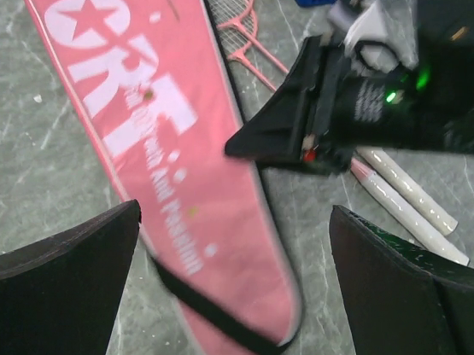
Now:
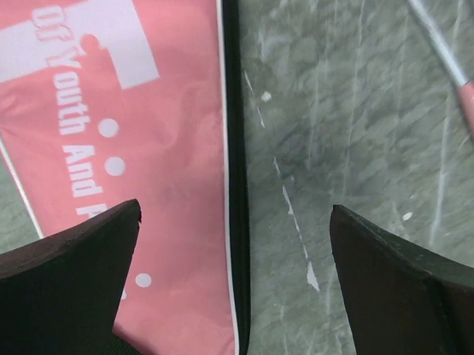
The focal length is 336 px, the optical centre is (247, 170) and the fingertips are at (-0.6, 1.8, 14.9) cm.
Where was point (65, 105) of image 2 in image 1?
[150, 154]
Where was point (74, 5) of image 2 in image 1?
[152, 103]
